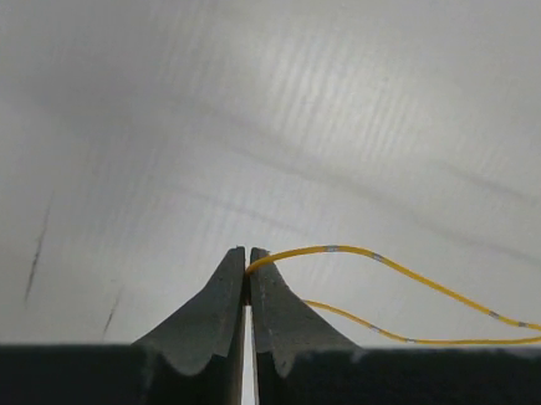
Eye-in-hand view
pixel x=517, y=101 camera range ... 22.0 centimetres
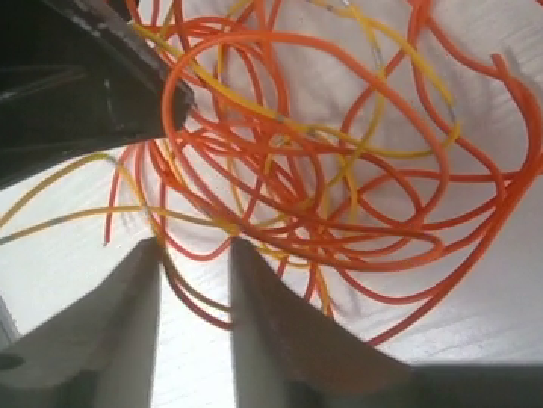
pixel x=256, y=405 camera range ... 8.7 centimetres
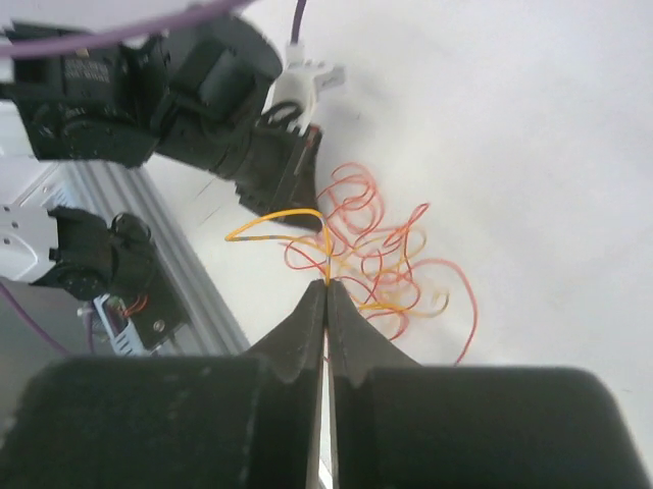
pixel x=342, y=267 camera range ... 45.0 centimetres
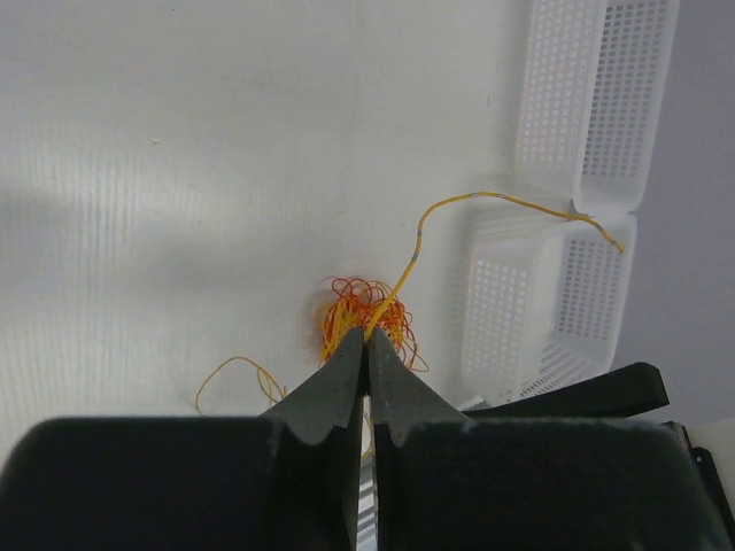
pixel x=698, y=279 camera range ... 69.5 centimetres
